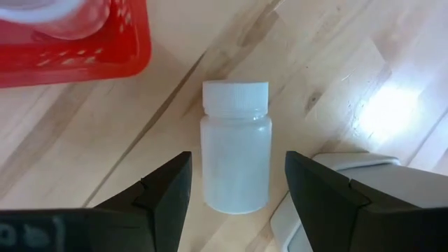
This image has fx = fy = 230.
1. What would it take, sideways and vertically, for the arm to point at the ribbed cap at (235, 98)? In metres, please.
Left by 0.004 m / up by 0.029 m.
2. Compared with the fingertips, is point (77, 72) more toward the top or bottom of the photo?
Top.
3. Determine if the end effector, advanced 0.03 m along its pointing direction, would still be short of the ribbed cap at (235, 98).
No.
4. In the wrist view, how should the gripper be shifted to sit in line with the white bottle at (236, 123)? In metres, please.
Left by 0.003 m / up by 0.017 m.
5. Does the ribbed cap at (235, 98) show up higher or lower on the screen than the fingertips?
Higher.
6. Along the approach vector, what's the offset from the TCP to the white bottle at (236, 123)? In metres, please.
Approx. 0.010 m.
